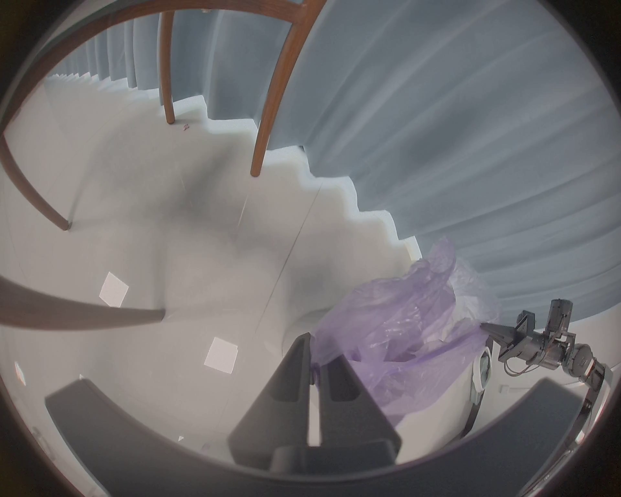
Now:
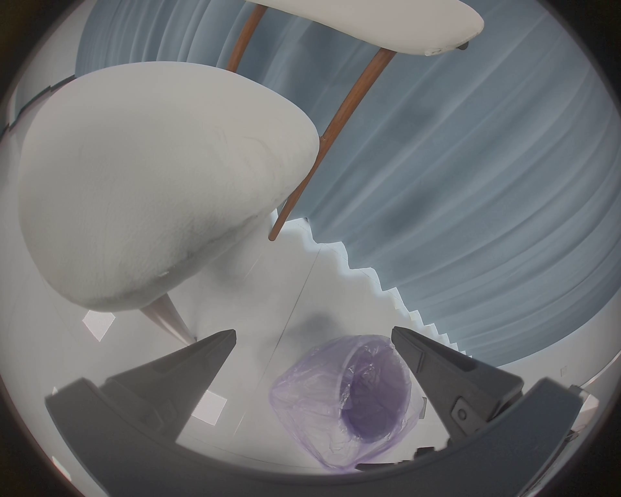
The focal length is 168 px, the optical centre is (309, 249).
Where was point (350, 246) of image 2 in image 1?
[360, 181]
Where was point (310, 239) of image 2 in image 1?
[307, 173]
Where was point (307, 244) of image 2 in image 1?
[303, 180]
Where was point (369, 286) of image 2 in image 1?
[383, 233]
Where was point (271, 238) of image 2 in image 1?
[253, 173]
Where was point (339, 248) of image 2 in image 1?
[346, 185]
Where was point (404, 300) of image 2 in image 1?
[423, 251]
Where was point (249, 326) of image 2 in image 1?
[227, 290]
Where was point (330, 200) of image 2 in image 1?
[331, 116]
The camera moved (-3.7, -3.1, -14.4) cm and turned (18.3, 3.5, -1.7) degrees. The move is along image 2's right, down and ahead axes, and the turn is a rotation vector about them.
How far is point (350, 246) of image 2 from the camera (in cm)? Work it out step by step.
Match in image 1: (360, 181)
Lens distortion: small
With the camera's turn undone = (360, 181) rotated by (-18.3, -3.5, 1.7) degrees = (347, 240)
Disparity in y = 240 - 246 = -6 px, too small to triangulate
Depth: about 72.8 cm
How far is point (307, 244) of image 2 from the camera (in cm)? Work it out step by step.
Match in image 1: (303, 180)
Lens distortion: small
With the camera's turn undone = (303, 180) rotated by (-18.3, -3.5, 1.7) degrees = (295, 237)
Disparity in x = 295 - 307 = -12 px
Pixels from centre = 295 - 309 = -14 px
Depth = (focal length * move right - pixels from centre * move ahead) / disparity = (168 * (-3.7) - (-14) * (-14.4)) / (-12) = (-621.6 - 201.6) / (-12) = -823.2 / (-12) = 68.6 cm
